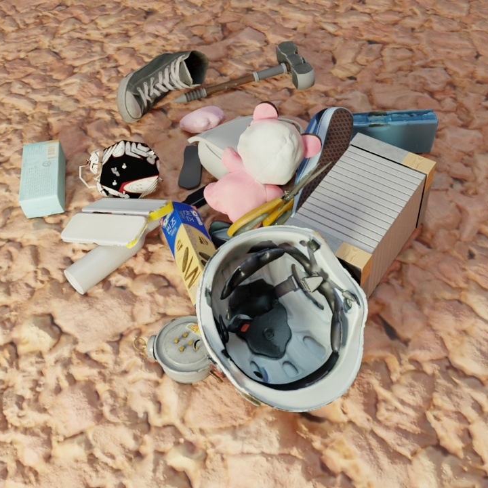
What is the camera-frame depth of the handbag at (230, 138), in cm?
124.0
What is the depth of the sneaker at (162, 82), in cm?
135.7
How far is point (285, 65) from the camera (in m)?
1.393
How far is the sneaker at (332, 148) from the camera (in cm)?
115.8
